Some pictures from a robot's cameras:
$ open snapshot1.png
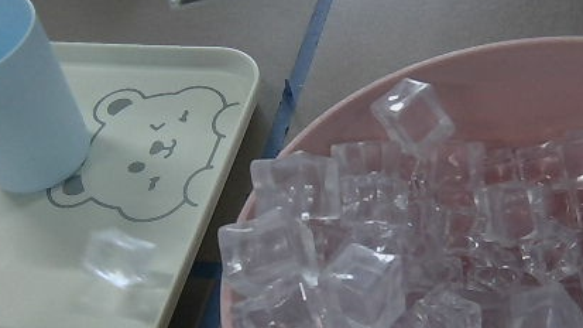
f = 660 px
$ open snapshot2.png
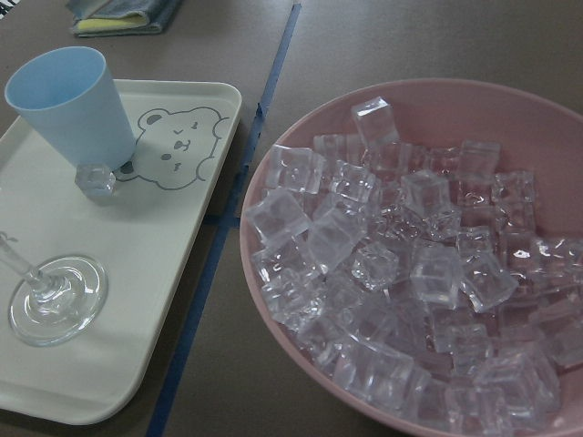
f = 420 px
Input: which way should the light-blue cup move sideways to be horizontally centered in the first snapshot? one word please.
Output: right
